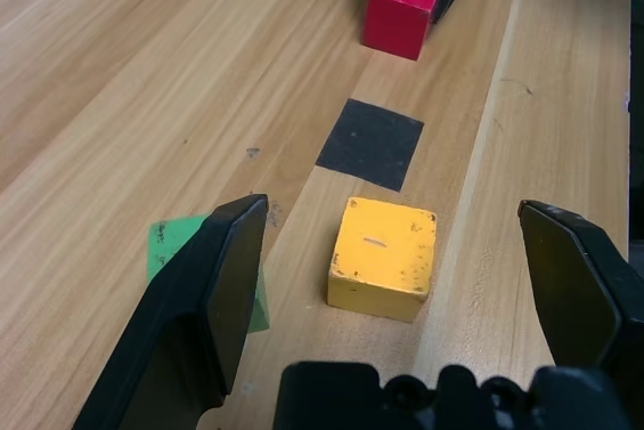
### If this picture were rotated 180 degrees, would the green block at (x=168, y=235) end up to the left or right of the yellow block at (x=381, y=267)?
Right

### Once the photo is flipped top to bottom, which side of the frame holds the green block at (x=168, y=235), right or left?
Left

